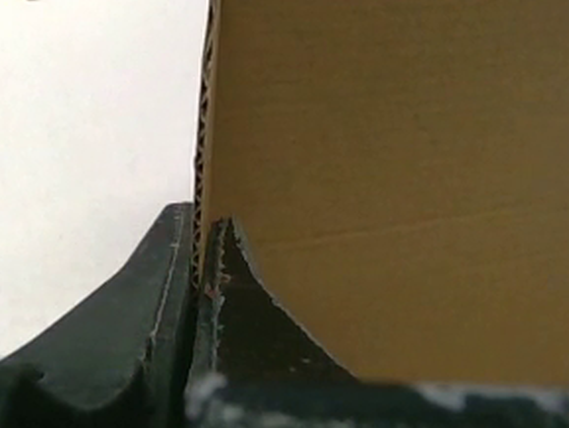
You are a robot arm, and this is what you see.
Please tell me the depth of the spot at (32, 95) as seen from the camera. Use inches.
17.5 in

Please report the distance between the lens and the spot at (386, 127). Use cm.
17.9 cm

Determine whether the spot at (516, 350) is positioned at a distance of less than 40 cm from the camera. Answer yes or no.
yes

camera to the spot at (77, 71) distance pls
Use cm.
46.3 cm

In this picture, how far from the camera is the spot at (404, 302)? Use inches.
8.7 in

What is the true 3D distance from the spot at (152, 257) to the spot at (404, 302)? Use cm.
11.8 cm

